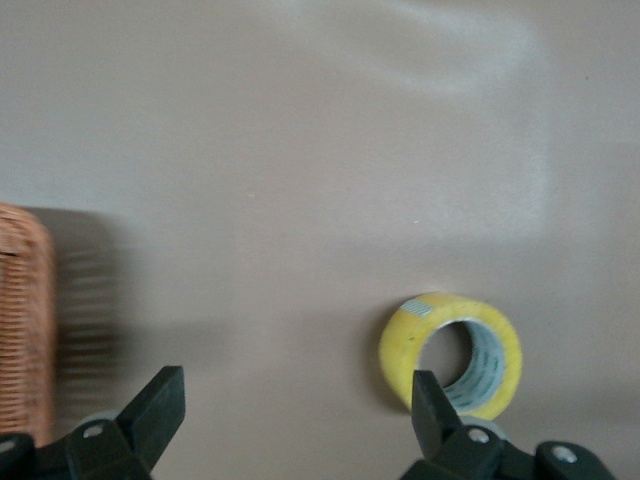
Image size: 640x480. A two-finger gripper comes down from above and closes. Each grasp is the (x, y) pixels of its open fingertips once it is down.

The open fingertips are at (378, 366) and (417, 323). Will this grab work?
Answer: No

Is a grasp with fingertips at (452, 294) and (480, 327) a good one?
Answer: No

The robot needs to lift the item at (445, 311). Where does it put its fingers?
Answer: [[455, 331], [477, 290]]

